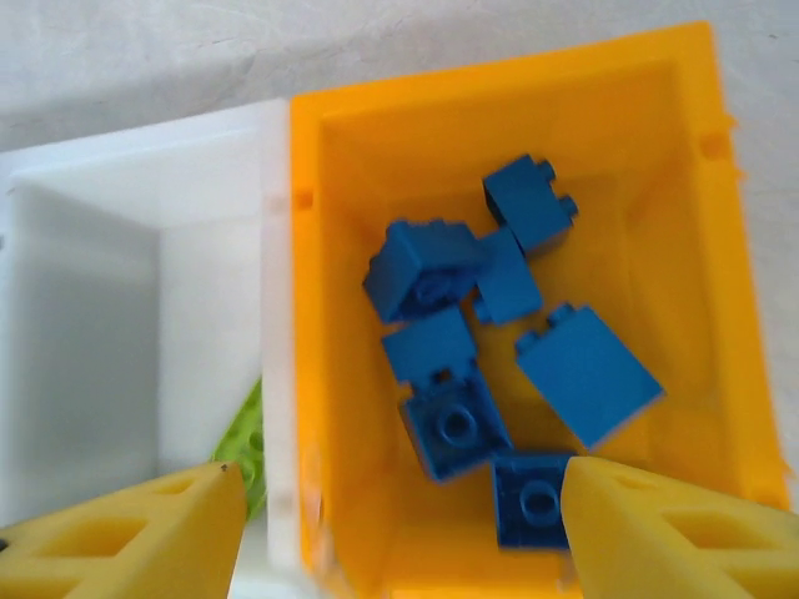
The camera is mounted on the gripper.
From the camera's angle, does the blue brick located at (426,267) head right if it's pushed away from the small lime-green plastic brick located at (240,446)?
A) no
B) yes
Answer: B
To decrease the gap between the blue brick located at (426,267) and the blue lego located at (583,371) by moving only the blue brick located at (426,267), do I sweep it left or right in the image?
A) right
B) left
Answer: A
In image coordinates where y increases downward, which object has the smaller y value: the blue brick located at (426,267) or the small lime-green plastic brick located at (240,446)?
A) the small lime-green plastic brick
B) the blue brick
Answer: B
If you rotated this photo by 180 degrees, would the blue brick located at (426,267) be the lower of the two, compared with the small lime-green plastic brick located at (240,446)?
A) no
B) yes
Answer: B
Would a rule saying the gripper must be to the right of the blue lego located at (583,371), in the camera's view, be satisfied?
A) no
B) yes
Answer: A
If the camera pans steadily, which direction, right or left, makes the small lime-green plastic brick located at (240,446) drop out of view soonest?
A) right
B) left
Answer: A
